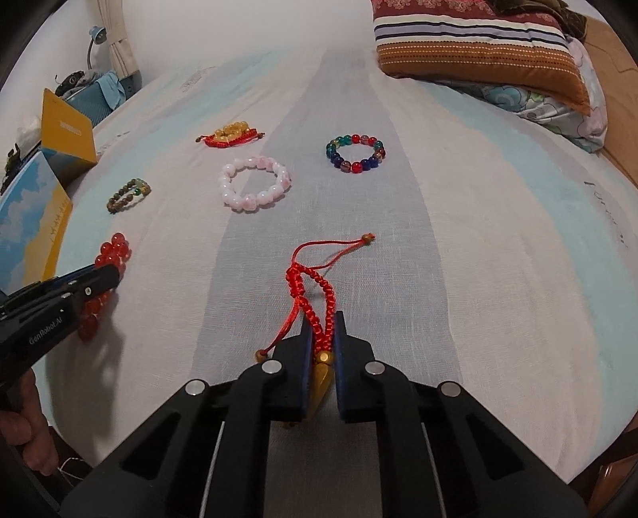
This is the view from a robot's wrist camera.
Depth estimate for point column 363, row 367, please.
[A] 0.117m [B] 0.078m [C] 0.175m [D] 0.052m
B

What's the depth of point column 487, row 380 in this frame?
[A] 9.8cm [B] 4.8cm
A

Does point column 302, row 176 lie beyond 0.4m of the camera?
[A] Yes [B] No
B

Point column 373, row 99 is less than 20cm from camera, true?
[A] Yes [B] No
B

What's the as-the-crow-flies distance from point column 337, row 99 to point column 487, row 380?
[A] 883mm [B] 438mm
B

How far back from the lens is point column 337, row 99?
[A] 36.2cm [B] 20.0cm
A

